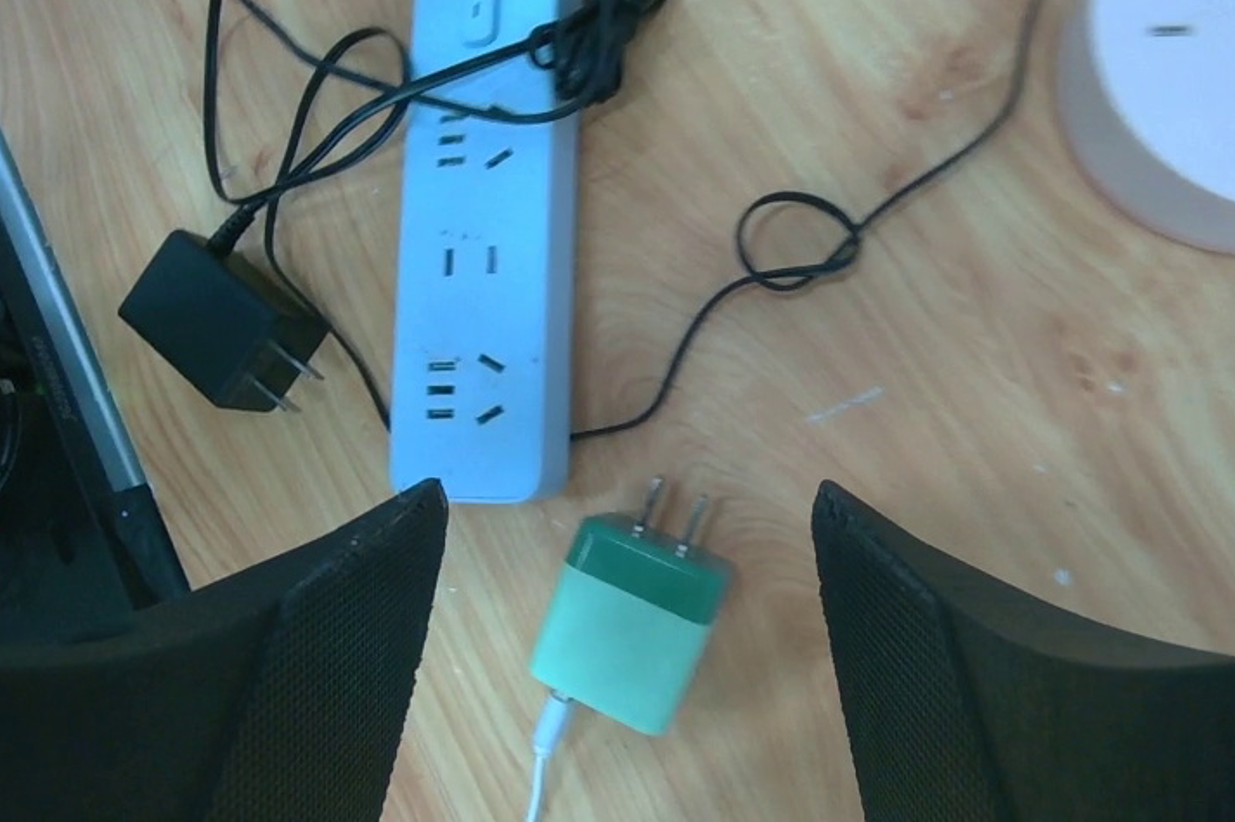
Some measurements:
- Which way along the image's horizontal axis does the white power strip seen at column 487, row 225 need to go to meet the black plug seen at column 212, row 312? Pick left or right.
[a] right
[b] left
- [b]
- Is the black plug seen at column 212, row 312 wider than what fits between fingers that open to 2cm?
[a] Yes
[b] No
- [a]
